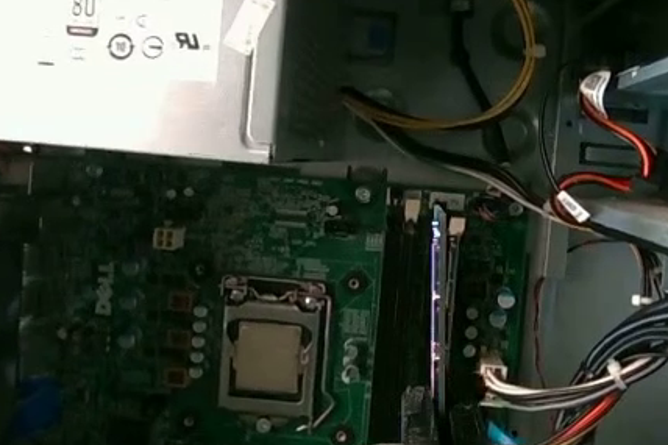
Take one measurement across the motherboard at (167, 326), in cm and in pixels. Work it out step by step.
True size ≈ 16.8 cm
Endpoints: (35, 316), (374, 344)
Size in pixels = √((374 - 35)² + (344 - 316)²) = 340 px
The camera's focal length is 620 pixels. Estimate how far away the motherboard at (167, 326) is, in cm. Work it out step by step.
Distance = focal length × true size / size in pixels = 620 × 16.8 / 340 = 30.6 cm
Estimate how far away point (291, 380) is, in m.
0.29
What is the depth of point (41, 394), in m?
0.29
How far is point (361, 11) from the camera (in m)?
0.31
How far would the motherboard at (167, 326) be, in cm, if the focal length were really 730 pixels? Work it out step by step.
Distance = focal length × true size / size in pixels = 730 × 16.8 / 340 = 36.1 cm
